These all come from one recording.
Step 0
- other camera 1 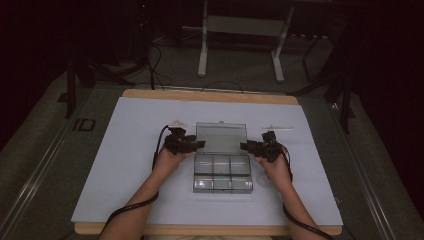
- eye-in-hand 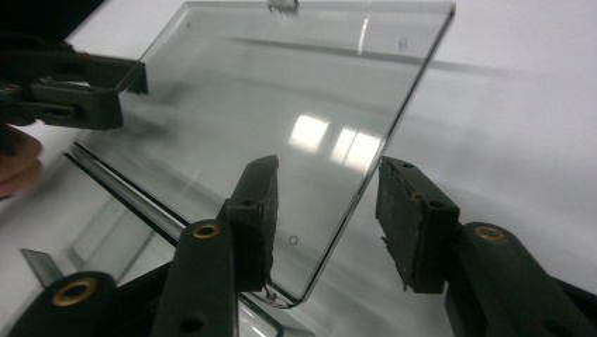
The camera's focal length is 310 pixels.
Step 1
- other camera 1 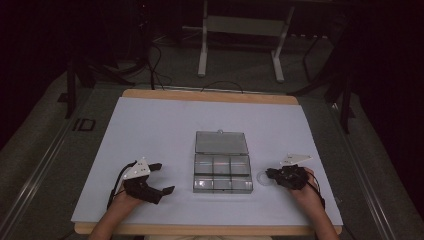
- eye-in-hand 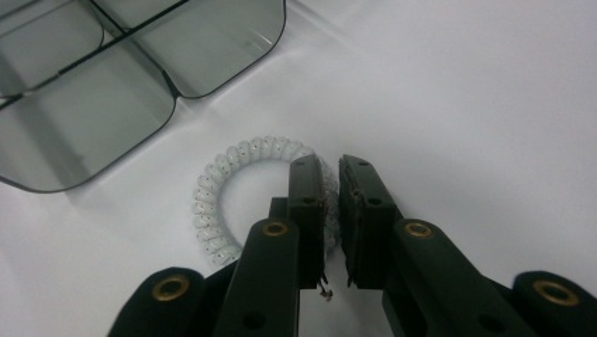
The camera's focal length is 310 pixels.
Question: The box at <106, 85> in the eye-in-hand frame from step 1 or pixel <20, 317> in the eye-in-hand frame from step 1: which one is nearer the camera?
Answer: Pixel <20, 317> in the eye-in-hand frame from step 1 is closer to the camera.

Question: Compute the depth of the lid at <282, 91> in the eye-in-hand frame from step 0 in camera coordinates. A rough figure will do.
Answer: It's roughly 21 cm from the lens.

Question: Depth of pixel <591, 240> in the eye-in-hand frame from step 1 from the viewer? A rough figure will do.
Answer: Its depth is about 11 cm.

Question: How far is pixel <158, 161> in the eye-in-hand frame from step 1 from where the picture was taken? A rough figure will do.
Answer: Its depth is about 12 cm.

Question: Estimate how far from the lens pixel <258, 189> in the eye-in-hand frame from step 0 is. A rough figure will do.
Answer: Looks like 8 cm.

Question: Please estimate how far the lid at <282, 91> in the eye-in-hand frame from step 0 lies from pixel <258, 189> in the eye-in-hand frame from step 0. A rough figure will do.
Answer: Straight line: 14 cm.

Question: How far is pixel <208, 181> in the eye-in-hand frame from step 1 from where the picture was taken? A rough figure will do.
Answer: 12 cm or so.

